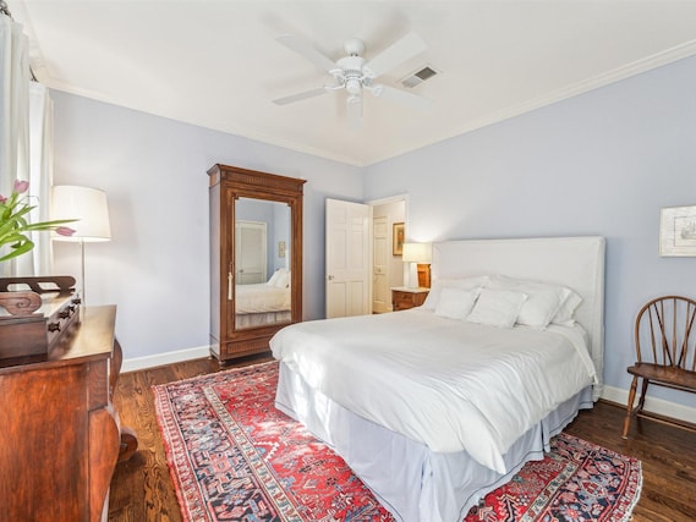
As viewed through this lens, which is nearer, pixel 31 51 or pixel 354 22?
pixel 354 22

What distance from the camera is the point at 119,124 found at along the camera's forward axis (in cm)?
350

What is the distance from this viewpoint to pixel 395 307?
174 inches

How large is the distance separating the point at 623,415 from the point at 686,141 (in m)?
2.13

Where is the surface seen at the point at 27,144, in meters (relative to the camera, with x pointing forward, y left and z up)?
(2.12, 1.95, 0.71)

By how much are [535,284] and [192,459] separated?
2937mm

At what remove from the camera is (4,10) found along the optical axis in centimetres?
197

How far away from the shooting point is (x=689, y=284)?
7.65 ft

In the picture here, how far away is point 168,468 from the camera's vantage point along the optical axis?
1.98 m

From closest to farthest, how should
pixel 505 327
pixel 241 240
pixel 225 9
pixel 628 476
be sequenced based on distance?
pixel 628 476
pixel 225 9
pixel 505 327
pixel 241 240

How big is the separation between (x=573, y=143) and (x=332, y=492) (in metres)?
3.39

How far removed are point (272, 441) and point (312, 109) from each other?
3.14 metres

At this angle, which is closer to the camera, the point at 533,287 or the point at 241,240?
the point at 533,287

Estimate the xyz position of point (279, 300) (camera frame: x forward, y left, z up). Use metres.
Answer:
(4.17, 0.84, -0.49)

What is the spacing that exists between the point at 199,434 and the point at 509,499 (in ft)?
6.38

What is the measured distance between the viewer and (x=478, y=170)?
3771 millimetres

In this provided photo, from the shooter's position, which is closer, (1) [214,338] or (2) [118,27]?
(2) [118,27]

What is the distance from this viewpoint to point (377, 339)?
227 cm

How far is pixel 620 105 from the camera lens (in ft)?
8.78

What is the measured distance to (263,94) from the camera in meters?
3.31

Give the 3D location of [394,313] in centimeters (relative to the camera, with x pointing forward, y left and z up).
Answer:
(326, -47, -52)

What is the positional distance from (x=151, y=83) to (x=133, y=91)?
0.28 m

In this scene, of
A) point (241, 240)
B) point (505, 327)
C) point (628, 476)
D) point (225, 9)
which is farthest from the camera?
point (241, 240)
